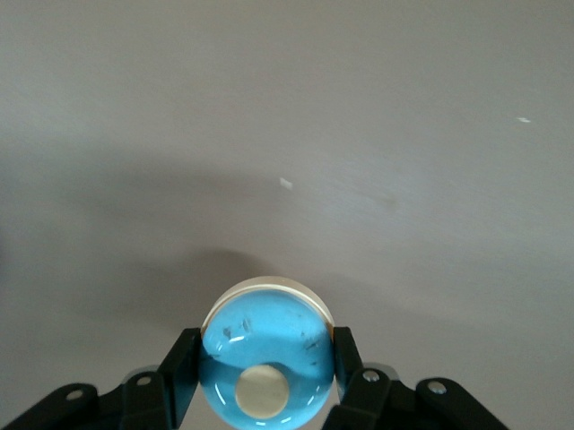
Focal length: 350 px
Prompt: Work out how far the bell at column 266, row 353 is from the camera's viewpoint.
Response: Relative to the camera, the bell at column 266, row 353 sits at a depth of 12.6 cm.

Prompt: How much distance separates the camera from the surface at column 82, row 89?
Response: The depth at the surface at column 82, row 89 is 21.0 cm.

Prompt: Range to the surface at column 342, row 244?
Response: Seen from the camera, the surface at column 342, row 244 lies at a depth of 22.4 cm.

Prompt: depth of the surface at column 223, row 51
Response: The distance between the camera and the surface at column 223, row 51 comes out to 21.2 cm.

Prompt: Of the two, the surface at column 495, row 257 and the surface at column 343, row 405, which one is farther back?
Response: Of the surface at column 495, row 257 and the surface at column 343, row 405, the more distant from the viewpoint is the surface at column 495, row 257.

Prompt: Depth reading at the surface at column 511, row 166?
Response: Seen from the camera, the surface at column 511, row 166 lies at a depth of 22.6 cm.

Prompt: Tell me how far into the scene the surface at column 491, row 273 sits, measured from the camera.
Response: The distance from the camera to the surface at column 491, row 273 is 23.1 cm.

